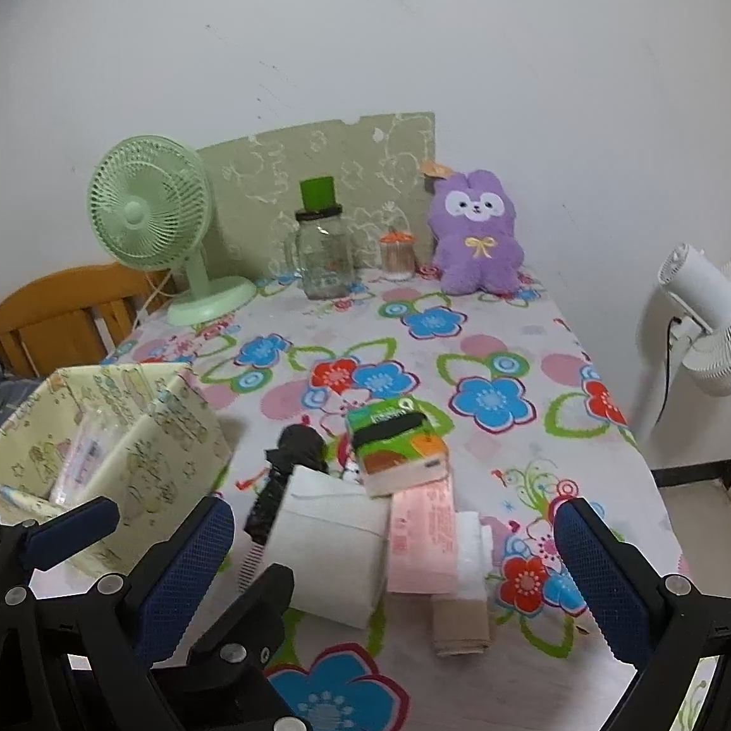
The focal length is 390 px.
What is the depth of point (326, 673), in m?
0.17
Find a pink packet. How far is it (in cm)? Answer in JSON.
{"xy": [424, 538], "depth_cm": 21.4}
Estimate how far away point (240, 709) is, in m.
0.06
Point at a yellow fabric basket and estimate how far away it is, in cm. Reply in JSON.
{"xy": [167, 444], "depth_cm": 23.6}
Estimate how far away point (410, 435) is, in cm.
25.2
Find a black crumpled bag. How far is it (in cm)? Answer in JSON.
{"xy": [295, 456], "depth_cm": 26.3}
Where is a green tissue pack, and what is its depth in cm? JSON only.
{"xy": [402, 449], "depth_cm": 24.0}
